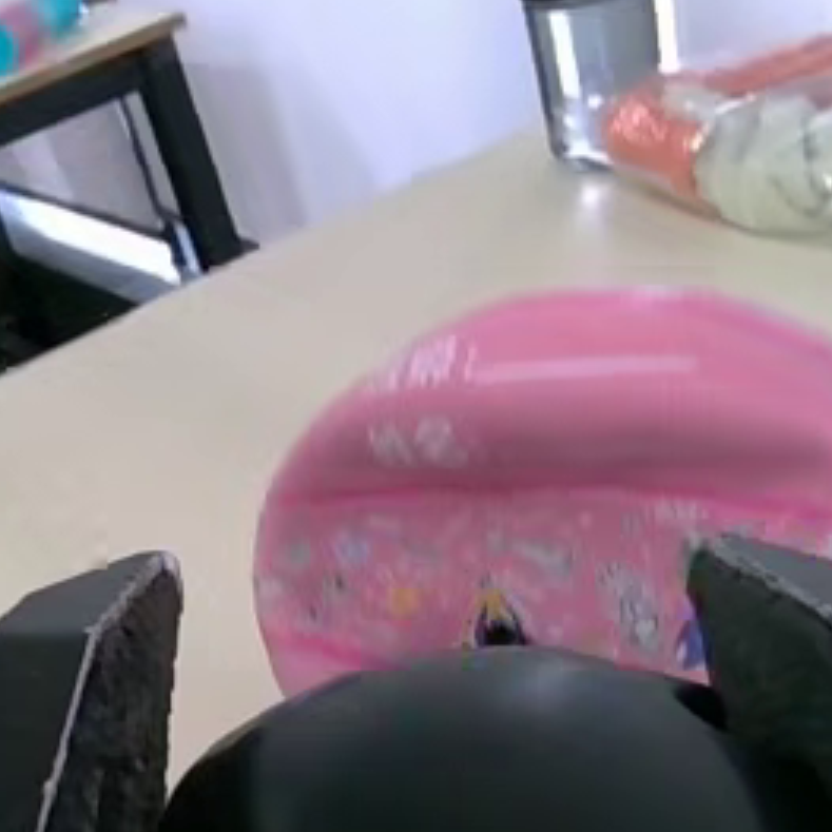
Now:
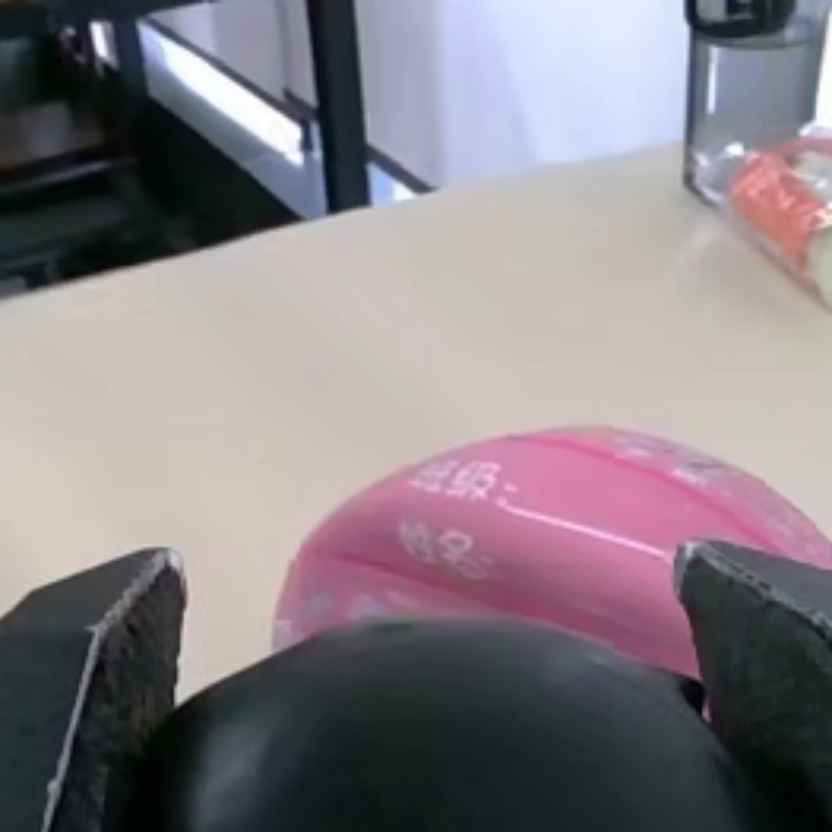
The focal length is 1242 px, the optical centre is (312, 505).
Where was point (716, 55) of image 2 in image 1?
[554, 19]
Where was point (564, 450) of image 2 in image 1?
[520, 307]
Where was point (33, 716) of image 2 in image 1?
on the gripper
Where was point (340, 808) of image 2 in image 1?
on the gripper
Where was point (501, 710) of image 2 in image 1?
on the gripper
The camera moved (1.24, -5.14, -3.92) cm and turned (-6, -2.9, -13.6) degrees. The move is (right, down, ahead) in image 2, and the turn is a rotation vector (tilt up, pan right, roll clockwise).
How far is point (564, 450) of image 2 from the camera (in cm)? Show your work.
Same point in image 1: (520, 307)
Lens distortion: small
With the camera's turn undone = (520, 307) rotated by (6, 2.9, 13.6) degrees = (648, 234)
Shift in y = 234 - 450 = -216 px
Pixels from centre = 234 - 505 = -271 px
Depth = (focal length × move down - pixels from centre × move ahead) / shift = (1242 × (-5.14) - (-271) × (-3.92)) / (-216) = (-6383.88 - 1062.32) / (-216) = -7446.2 / (-216) = 34.5 cm
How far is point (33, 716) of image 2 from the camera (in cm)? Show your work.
Same point in image 1: it moves with the camera, so can't triangulate
Depth ≈ 7.0 cm
